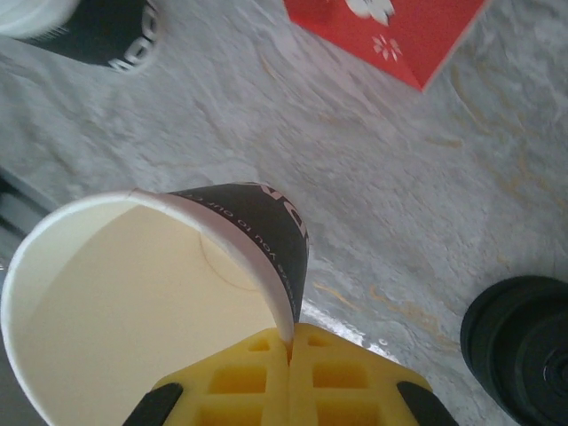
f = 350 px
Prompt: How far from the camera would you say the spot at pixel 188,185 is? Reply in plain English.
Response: From the lens, the spot at pixel 188,185 is about 26.9 cm away.

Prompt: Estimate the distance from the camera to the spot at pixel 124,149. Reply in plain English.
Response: The spot at pixel 124,149 appears at a camera distance of 27.5 cm.

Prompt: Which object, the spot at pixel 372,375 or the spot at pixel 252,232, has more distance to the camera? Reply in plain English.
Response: Between the spot at pixel 372,375 and the spot at pixel 252,232, the greater distance from the camera belongs to the spot at pixel 252,232.

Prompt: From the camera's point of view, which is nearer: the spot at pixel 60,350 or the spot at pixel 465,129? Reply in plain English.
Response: Of the spot at pixel 60,350 and the spot at pixel 465,129, the lower depth value goes to the spot at pixel 60,350.

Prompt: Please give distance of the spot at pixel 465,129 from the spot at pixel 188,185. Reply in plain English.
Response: The actual distance between the spot at pixel 465,129 and the spot at pixel 188,185 is close to 20.3 cm.

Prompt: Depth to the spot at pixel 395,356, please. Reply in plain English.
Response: The depth of the spot at pixel 395,356 is 25.1 cm.

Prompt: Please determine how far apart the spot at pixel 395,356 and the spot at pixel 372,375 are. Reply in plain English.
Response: From the spot at pixel 395,356 to the spot at pixel 372,375 it is 20.9 cm.

